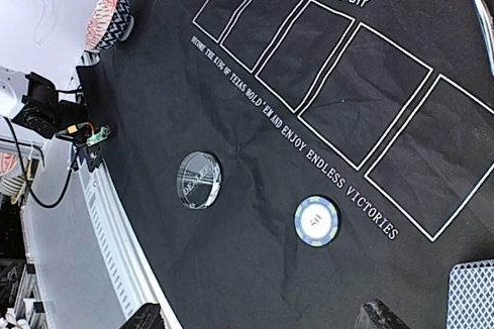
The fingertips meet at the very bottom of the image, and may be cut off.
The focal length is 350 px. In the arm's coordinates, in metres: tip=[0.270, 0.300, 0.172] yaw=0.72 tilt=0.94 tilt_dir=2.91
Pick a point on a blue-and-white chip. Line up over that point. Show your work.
Blue-and-white chip: at (316, 215)
Going straight down, the gripper lands at: (405, 265)
Offset right in the image ≈ -0.069 m
Offset up in the image ≈ 0.042 m
Image right, in the arm's axes = (cos(yaw), sin(yaw)) = (cos(0.72), sin(0.72)) = (0.752, 0.659)
Image up, in the arm's axes = (-sin(yaw), cos(yaw)) = (-0.659, 0.752)
Move = offset right × image right + offset up × image up = -0.069 × (0.752, 0.659) + 0.042 × (-0.659, 0.752) = (-0.080, -0.014) m
Goal = tip + move = (0.270, 0.300) + (-0.080, -0.014) = (0.190, 0.286) m
Distance to move = √((-0.080)² + (-0.014)²) = 0.081 m
Lined up already (within 0.02 m)? 0.081 ≥ 0.02, so no
